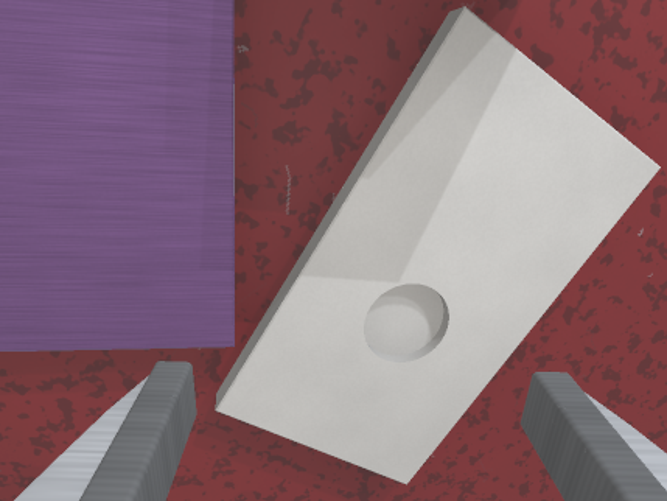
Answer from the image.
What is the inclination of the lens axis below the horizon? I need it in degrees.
69 degrees
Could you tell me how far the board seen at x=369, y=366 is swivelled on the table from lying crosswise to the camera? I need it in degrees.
58 degrees
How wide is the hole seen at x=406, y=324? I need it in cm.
2.5 centimeters
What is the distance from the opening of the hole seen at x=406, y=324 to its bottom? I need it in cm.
0.4 centimeters
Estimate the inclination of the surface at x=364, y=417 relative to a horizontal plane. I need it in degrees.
0 degrees
